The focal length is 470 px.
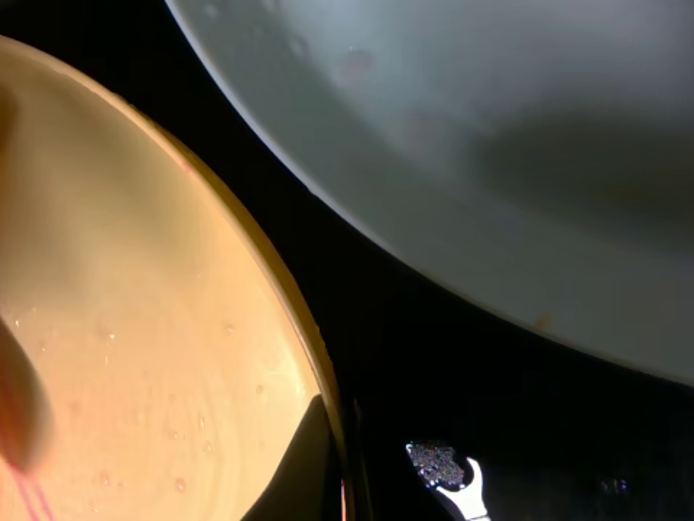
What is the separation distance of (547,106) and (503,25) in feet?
0.05

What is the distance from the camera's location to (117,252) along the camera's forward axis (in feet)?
0.36

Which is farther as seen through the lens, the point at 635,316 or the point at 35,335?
the point at 35,335

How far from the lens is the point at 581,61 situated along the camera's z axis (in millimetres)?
71

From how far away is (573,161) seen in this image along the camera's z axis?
7.5 centimetres

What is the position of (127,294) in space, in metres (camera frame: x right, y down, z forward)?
(-0.053, 0.008, 0.111)

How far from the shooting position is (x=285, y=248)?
9.7 cm

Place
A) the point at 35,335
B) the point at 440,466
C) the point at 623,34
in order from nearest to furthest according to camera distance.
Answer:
the point at 623,34 < the point at 440,466 < the point at 35,335

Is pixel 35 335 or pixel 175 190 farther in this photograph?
pixel 35 335

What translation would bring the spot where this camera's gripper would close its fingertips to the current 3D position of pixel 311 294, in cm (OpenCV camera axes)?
(-0.4, -2.7, 0.2)

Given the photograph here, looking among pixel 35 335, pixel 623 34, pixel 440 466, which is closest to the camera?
pixel 623 34

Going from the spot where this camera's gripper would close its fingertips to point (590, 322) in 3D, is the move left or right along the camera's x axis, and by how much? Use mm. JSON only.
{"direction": "right", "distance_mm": 42}

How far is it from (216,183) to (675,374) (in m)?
0.09

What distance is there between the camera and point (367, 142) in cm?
8.4

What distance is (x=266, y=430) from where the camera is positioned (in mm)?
105

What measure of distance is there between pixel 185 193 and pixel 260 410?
1.99 inches

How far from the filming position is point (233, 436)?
10.8 centimetres

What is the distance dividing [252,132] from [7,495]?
137mm

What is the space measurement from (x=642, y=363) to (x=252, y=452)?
0.264ft

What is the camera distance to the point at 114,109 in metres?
0.10

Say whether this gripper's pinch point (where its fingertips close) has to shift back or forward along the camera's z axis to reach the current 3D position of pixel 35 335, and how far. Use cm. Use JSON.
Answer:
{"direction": "forward", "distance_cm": 3.0}

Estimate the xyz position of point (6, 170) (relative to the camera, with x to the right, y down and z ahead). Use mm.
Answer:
(-88, -23, 117)

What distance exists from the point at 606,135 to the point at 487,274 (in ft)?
0.09

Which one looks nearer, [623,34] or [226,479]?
[623,34]

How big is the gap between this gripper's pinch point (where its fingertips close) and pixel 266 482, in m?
0.03

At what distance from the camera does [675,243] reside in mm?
73

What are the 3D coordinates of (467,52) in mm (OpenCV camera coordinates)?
(19, -34, 76)
